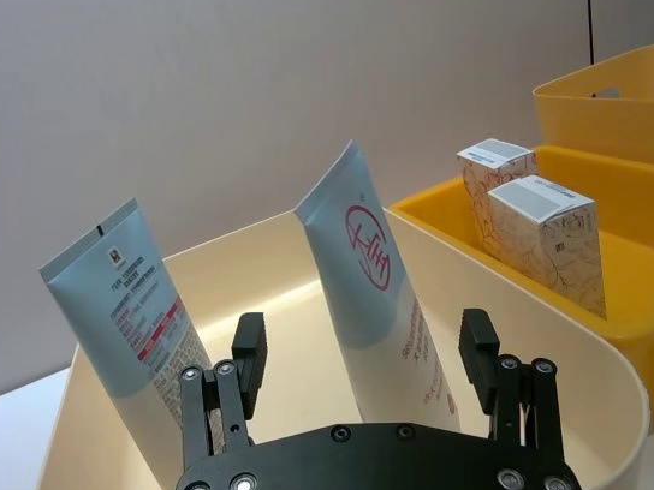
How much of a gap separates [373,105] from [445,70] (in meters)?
0.091

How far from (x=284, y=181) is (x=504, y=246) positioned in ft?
0.783

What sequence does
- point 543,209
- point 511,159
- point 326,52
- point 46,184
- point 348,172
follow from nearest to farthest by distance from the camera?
1. point 348,172
2. point 543,209
3. point 511,159
4. point 46,184
5. point 326,52

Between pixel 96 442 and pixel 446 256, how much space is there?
24.3 cm

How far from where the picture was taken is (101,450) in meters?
0.285

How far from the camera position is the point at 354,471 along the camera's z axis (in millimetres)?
109

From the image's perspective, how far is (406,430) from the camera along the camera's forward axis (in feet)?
0.395

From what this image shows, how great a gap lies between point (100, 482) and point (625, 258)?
397 mm

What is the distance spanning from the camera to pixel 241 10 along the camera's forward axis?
412 millimetres

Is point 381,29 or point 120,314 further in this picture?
point 381,29

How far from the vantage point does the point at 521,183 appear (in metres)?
0.301

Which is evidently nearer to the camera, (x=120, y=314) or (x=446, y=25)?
(x=120, y=314)

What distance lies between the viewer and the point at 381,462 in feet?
0.364

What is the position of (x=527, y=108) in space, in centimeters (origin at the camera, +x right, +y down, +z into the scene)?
(23.6, -16.1, 54.3)

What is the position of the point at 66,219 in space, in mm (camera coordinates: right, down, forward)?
(-229, -23, 423)

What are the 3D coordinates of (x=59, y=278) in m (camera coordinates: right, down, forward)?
(-0.100, 0.012, 0.180)

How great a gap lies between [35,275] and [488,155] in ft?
1.329

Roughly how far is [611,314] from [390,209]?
183mm

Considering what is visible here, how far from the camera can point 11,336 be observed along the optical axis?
440 mm

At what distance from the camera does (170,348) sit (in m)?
0.221

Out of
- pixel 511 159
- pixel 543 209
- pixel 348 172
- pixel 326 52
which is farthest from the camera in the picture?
pixel 326 52

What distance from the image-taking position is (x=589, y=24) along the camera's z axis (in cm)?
53.2
